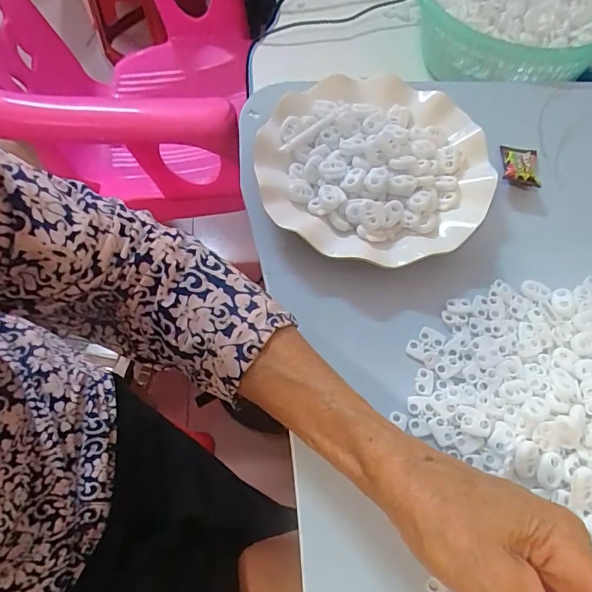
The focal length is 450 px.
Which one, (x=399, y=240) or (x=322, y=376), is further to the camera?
(x=399, y=240)

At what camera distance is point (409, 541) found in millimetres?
192

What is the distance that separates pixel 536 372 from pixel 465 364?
0.047 meters

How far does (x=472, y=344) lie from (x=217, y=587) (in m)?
0.289

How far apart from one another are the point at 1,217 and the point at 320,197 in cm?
19.7

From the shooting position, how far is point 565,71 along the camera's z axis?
46.3 cm

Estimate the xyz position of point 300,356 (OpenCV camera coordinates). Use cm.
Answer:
(0.3, 3.5, 25.5)

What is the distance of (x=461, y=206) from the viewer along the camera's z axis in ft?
1.124

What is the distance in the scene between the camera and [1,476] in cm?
30.2

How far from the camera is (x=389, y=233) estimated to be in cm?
33.0

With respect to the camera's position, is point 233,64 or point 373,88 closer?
point 373,88

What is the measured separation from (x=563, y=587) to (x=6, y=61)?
941 mm

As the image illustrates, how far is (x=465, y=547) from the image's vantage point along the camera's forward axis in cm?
17.4

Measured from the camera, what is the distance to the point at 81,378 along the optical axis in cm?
39.9

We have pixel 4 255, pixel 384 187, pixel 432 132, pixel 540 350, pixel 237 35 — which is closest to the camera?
pixel 4 255

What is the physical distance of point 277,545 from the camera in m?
0.395

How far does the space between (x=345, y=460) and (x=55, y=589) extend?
0.774ft

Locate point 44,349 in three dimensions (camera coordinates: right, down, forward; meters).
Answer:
(-0.212, 0.046, 0.392)

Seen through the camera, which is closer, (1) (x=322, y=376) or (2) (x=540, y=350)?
(1) (x=322, y=376)

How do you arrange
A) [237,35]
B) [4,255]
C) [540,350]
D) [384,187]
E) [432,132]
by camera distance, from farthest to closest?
1. [237,35]
2. [432,132]
3. [384,187]
4. [540,350]
5. [4,255]

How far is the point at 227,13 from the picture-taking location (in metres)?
0.973

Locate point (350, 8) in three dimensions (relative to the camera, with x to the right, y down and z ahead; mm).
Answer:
(77, -390, 629)

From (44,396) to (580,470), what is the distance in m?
0.392
